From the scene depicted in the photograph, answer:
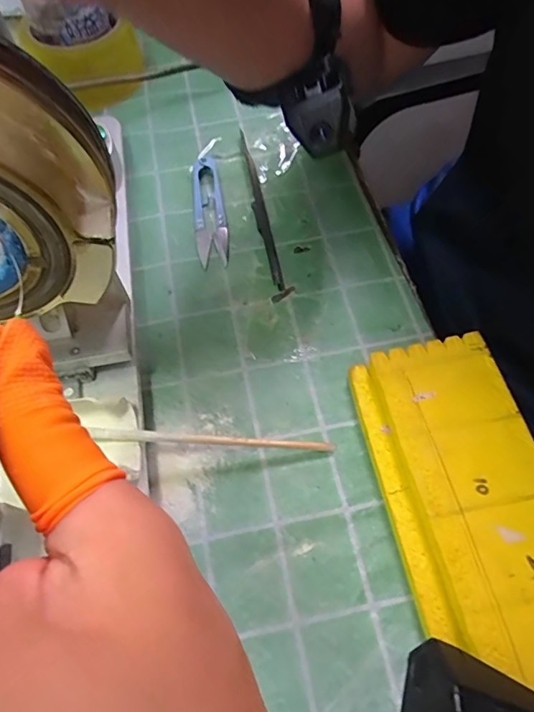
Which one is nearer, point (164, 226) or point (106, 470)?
point (106, 470)

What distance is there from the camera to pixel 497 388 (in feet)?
0.868

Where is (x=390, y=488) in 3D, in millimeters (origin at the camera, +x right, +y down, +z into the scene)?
(66, 70, 255)

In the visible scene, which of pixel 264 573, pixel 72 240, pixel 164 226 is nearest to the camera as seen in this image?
pixel 72 240

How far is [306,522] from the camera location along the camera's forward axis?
0.258 metres

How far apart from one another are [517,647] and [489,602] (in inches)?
0.77

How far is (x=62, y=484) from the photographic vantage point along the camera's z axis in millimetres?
105

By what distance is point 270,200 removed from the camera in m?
0.368

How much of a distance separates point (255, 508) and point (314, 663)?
7.7 cm

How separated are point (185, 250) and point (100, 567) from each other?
0.282 metres

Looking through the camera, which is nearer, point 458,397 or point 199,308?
point 458,397

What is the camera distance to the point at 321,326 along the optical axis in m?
0.317

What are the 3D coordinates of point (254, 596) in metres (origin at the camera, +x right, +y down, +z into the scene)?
(-0.006, 0.123, 0.245)

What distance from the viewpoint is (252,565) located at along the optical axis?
25.1 centimetres

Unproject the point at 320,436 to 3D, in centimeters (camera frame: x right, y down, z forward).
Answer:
(3.2, 4.8, 28.3)

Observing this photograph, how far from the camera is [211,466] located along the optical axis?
0.276 meters

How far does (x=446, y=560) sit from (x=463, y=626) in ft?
0.089

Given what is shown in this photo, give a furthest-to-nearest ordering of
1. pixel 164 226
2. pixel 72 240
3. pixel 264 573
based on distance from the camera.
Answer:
pixel 164 226, pixel 264 573, pixel 72 240

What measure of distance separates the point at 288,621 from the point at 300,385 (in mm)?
129

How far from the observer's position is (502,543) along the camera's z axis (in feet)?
0.748

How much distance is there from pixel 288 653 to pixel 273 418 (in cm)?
12.1

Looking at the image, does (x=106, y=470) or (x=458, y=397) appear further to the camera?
(x=458, y=397)

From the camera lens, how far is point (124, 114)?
1.390ft
